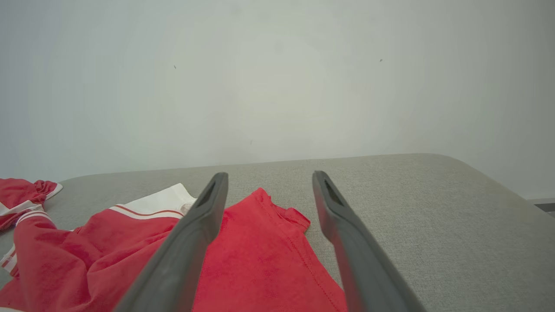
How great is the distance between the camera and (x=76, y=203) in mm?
411

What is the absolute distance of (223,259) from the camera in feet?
0.802

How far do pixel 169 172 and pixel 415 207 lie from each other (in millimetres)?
510

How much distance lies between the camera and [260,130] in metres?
0.669

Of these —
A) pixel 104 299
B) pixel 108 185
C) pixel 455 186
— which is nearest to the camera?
pixel 104 299

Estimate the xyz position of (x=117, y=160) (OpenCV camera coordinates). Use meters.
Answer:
(-0.580, -0.043, 0.755)

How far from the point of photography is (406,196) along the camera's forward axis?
32.9cm

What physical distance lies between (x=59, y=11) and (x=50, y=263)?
2.556ft

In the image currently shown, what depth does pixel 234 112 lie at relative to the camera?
652 millimetres

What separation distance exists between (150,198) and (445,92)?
0.777 meters

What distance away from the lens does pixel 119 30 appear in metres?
0.583

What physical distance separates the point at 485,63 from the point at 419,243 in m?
0.623

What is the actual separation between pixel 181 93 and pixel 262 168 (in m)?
0.386

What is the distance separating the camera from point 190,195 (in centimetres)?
38.8

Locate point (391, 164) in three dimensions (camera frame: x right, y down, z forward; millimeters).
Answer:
(234, -16, 435)

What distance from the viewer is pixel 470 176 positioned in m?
0.383

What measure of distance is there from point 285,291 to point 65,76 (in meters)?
0.922

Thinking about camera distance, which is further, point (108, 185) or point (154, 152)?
point (154, 152)

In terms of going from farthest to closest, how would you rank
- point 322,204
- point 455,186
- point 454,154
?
point 454,154 > point 455,186 > point 322,204

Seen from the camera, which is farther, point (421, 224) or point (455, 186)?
point (455, 186)

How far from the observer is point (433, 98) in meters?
0.593

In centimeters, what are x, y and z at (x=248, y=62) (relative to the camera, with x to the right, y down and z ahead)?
(-8.4, -31.0, 59.4)

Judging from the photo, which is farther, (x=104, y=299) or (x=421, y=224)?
(x=421, y=224)
